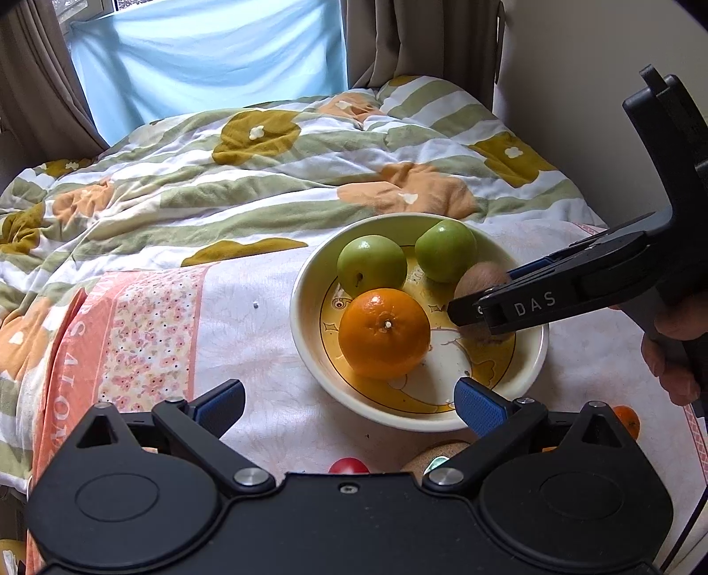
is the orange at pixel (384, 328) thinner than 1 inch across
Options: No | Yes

No

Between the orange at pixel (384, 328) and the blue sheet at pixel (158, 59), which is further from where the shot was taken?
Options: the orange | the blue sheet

the blue sheet

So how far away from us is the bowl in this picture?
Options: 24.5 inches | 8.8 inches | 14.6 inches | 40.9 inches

8.8 inches

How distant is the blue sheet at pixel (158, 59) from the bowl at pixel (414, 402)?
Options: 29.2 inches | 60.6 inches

60.6 inches

